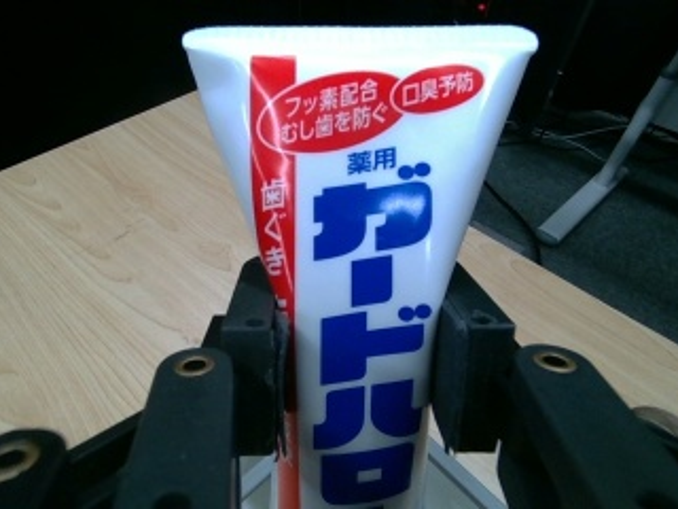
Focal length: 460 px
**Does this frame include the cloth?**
No.

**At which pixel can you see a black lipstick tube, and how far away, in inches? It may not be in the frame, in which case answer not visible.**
not visible

